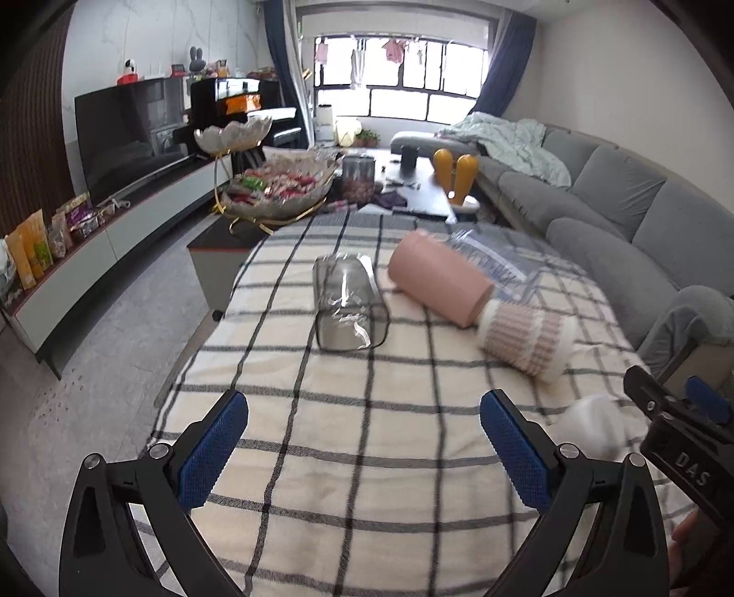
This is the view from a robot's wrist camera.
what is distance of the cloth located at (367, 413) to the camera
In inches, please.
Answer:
8.8 in
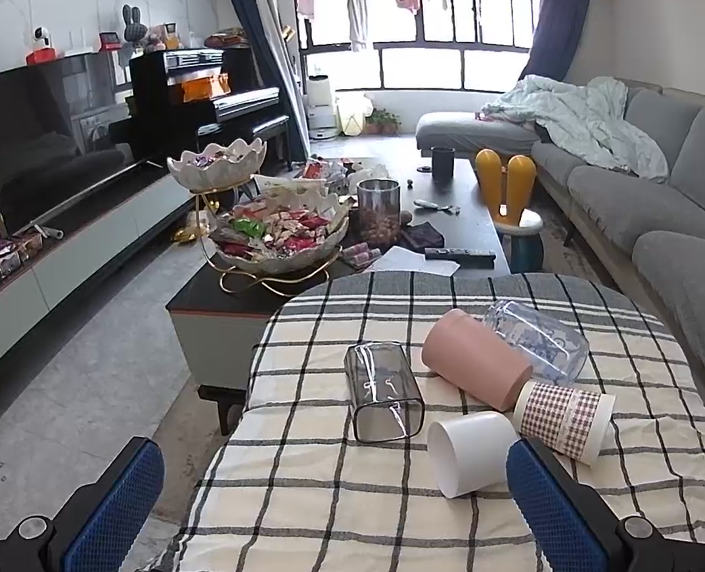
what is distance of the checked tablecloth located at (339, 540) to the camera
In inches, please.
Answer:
11.6 in
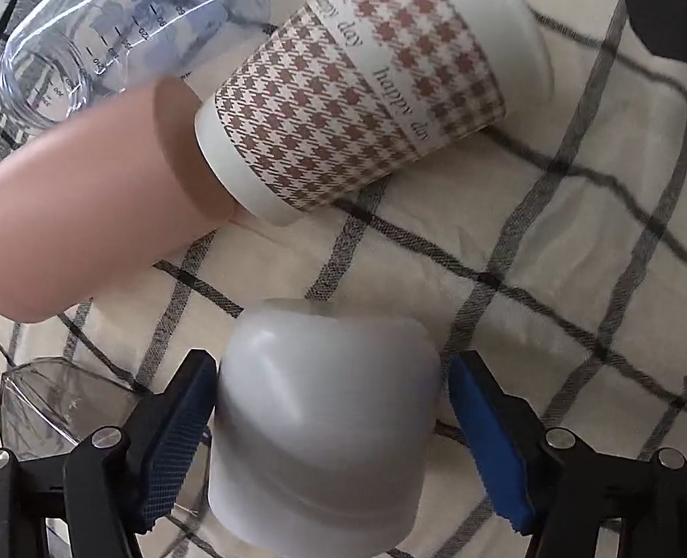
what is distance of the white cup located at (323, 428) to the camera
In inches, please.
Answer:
3.7 in
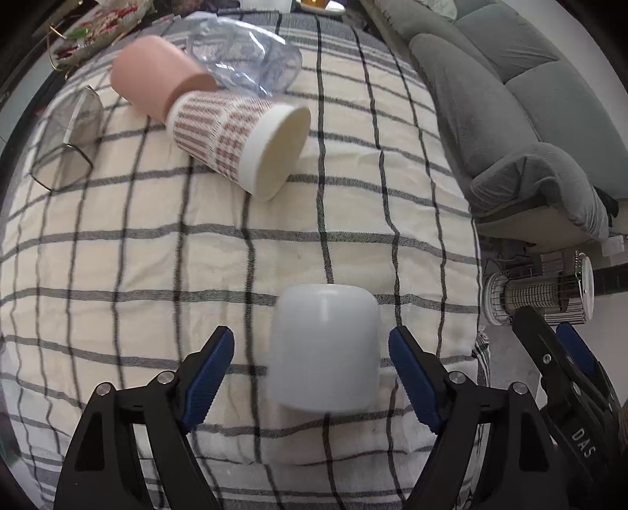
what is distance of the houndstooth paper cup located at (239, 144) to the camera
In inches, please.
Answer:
4.8 in
